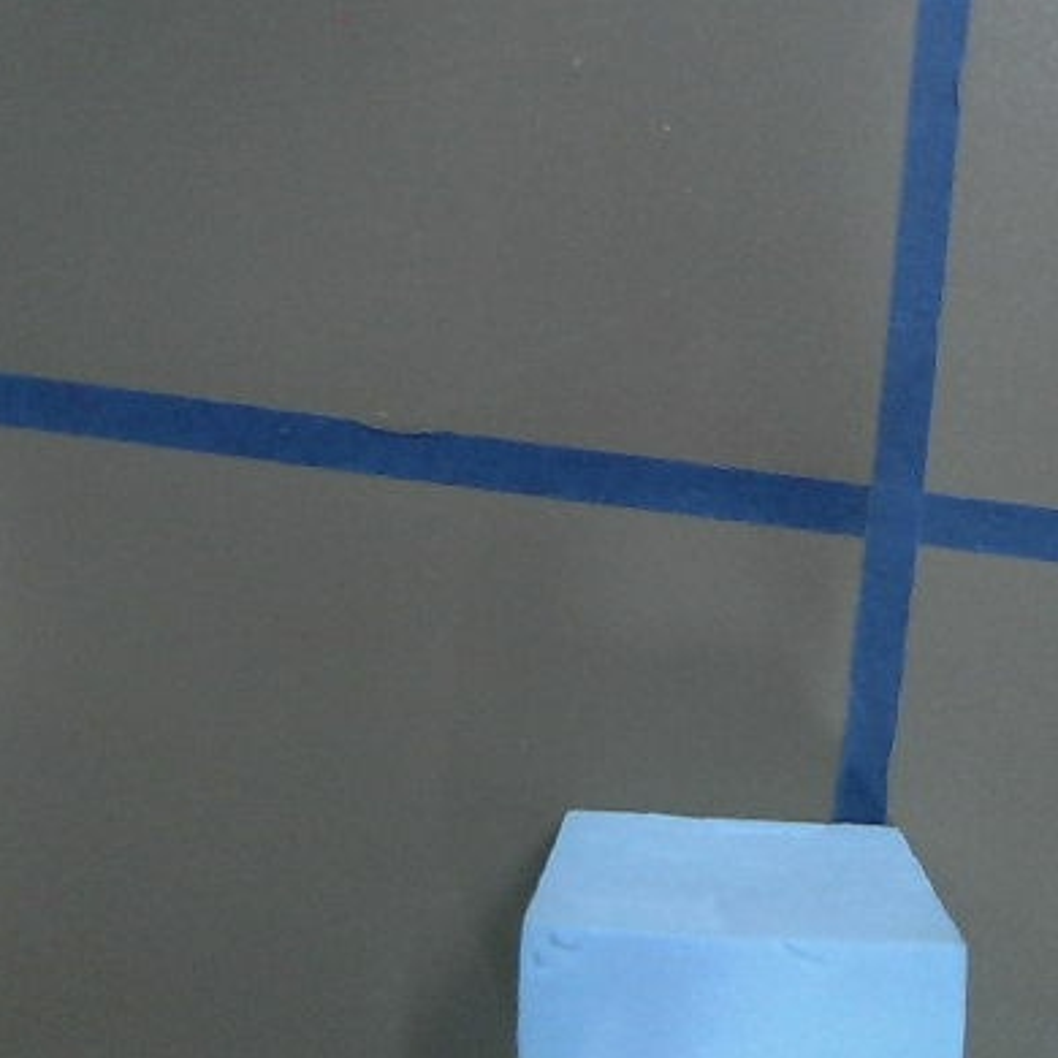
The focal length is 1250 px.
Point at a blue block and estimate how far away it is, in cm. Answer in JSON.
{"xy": [684, 939], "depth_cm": 17.0}
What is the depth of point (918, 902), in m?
0.187
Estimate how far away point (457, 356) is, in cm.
23.7
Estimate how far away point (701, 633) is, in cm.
23.3
